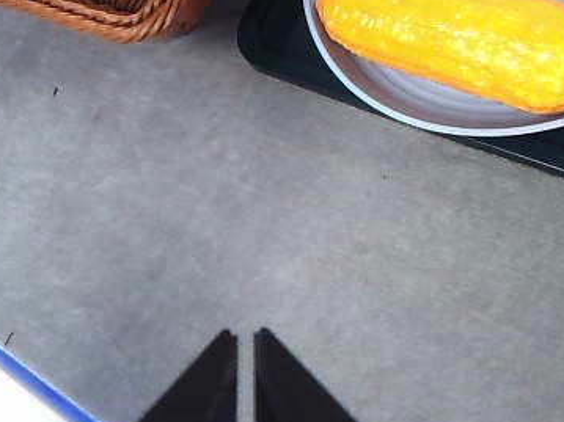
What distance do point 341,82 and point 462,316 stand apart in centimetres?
13.1

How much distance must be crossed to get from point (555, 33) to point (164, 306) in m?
0.227

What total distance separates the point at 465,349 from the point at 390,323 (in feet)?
0.112

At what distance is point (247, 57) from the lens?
0.391 metres

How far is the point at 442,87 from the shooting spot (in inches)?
13.37

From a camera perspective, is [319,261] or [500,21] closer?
[500,21]

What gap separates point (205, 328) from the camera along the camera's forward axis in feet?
1.185

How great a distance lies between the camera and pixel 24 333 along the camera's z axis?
0.404 meters

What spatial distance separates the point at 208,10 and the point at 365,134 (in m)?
0.133

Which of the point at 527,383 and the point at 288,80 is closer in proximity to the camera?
the point at 527,383

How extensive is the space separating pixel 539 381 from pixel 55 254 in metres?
0.266

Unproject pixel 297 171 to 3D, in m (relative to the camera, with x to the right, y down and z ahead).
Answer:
(0.008, -0.020, 0.365)

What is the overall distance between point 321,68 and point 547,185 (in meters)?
0.127

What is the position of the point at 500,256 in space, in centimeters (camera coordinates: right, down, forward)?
(9.5, 2.0, 31.6)

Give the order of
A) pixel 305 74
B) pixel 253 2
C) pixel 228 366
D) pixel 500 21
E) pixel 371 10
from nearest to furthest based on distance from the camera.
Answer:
1. pixel 228 366
2. pixel 500 21
3. pixel 371 10
4. pixel 305 74
5. pixel 253 2

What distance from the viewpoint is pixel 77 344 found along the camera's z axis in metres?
0.388

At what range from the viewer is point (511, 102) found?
304 mm

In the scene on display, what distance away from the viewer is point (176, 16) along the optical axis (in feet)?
1.209

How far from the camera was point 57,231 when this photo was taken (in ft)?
1.363

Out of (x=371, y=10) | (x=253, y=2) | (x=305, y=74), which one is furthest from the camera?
(x=253, y=2)

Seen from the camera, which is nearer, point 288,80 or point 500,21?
point 500,21

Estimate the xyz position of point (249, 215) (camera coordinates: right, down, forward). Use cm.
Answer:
(-1.7, 0.2, 36.9)

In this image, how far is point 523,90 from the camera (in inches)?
11.60
